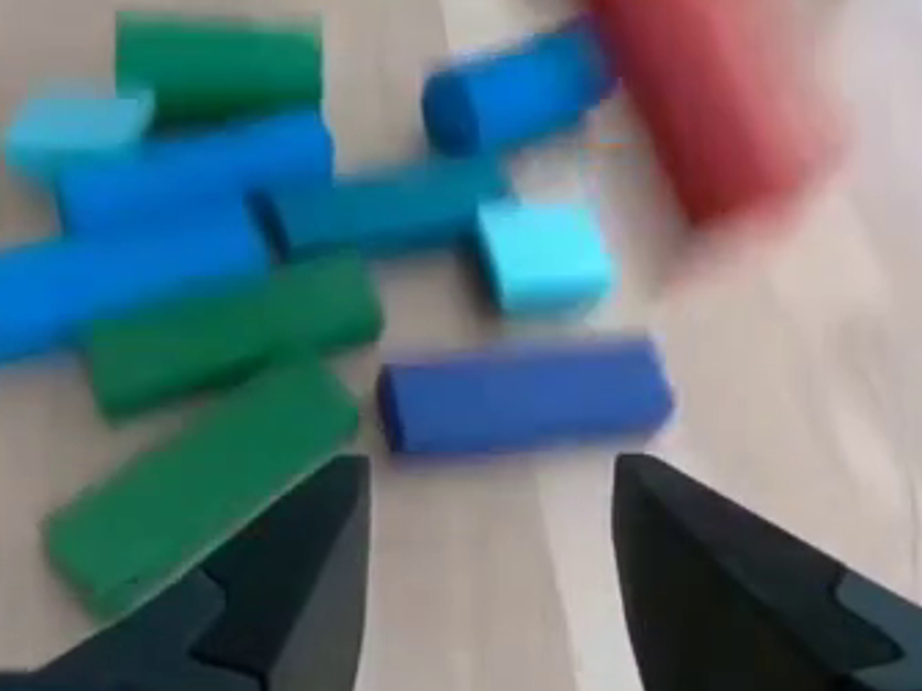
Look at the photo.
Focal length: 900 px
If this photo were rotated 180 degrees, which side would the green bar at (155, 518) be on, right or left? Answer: Right
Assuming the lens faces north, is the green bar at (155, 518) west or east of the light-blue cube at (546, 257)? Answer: West
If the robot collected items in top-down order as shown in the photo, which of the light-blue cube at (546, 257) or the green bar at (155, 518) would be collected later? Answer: The green bar
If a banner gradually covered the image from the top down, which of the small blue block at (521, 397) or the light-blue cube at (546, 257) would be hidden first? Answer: The light-blue cube
